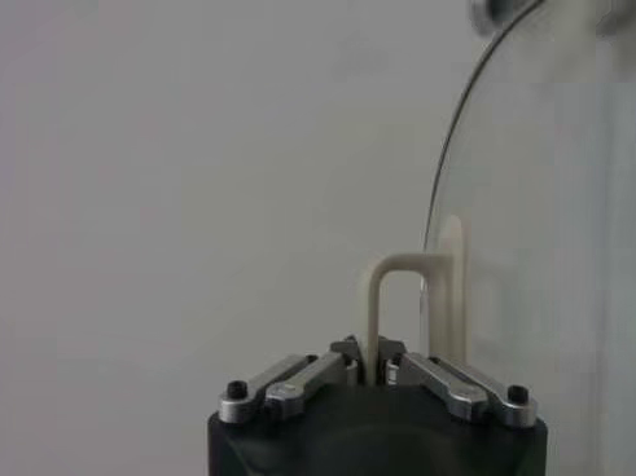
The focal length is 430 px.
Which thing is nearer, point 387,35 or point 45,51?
point 387,35

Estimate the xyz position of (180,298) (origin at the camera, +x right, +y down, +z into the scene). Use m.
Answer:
(-0.185, 0.082, 0.592)

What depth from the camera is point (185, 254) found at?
0.59 metres

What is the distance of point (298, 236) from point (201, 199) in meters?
0.14

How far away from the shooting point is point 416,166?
54.2 centimetres

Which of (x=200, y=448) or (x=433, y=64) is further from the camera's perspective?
(x=200, y=448)

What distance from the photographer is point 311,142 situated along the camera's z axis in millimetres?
562

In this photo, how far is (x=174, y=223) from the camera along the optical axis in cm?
59.1

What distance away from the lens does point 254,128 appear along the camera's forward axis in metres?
0.57

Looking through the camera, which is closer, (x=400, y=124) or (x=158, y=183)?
(x=400, y=124)

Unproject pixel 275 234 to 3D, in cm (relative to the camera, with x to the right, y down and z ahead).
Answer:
(-5.6, -0.4, 57.1)

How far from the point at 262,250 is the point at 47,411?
38.8 cm

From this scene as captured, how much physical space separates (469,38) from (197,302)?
49.6 cm

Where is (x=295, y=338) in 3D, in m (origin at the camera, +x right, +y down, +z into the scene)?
(-0.028, 0.133, 0.567)

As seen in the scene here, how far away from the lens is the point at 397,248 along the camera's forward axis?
543 millimetres

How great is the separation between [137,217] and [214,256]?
0.12m

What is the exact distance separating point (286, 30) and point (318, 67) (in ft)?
0.21

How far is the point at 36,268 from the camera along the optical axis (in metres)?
0.62

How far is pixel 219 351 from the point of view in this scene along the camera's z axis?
58.4 cm

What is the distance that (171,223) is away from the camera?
0.59 meters

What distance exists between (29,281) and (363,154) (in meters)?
0.50
